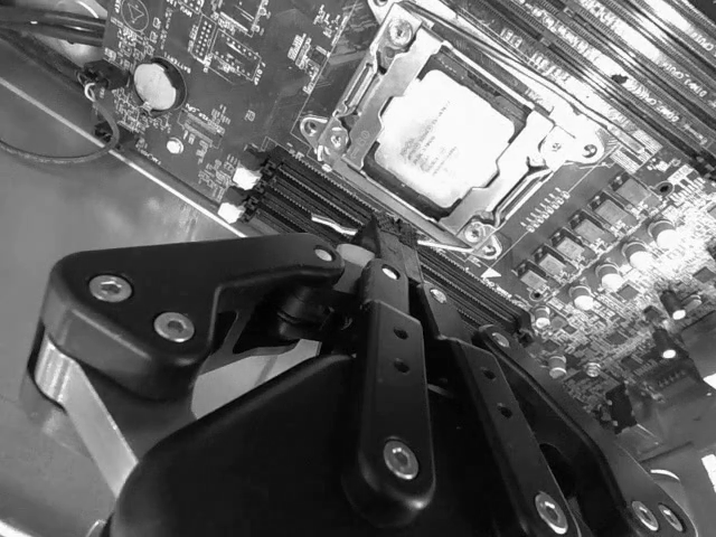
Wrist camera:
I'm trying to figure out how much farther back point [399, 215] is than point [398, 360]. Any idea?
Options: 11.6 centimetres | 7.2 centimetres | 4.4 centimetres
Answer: 11.6 centimetres
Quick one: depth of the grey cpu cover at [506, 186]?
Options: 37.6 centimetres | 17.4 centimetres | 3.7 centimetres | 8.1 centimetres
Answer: 17.4 centimetres
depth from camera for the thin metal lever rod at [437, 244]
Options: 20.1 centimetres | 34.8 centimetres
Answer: 20.1 centimetres
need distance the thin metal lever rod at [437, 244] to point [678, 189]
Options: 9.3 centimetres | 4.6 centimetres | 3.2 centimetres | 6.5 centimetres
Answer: 9.3 centimetres
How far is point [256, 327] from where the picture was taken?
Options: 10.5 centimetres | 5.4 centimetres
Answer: 10.5 centimetres
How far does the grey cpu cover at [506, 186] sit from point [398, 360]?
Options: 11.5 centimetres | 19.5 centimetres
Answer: 11.5 centimetres
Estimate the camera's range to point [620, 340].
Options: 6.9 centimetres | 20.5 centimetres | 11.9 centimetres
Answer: 20.5 centimetres
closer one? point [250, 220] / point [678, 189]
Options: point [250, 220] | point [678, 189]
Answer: point [678, 189]
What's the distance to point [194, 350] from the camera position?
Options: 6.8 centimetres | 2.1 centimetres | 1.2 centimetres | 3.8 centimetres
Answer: 6.8 centimetres
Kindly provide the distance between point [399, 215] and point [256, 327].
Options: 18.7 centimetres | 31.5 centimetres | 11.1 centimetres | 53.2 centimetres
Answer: 11.1 centimetres
